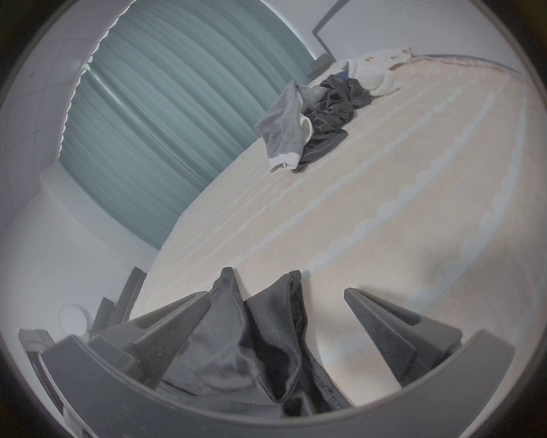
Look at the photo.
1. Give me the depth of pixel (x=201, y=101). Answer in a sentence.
The camera is separated from pixel (x=201, y=101) by 1082 mm.
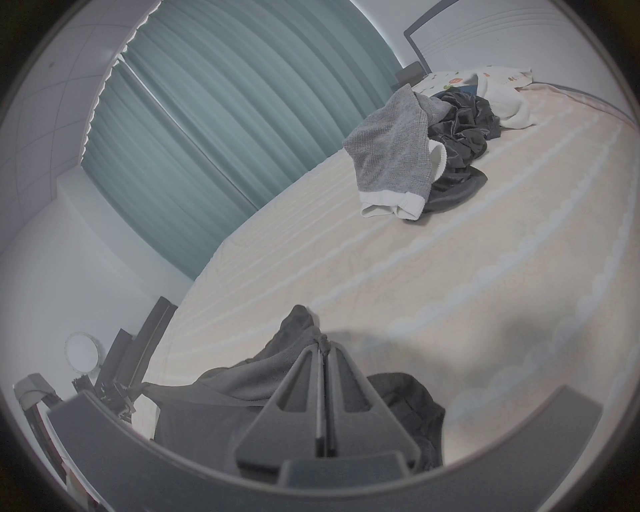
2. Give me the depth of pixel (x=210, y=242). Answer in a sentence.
The camera is separated from pixel (x=210, y=242) by 1780 mm.
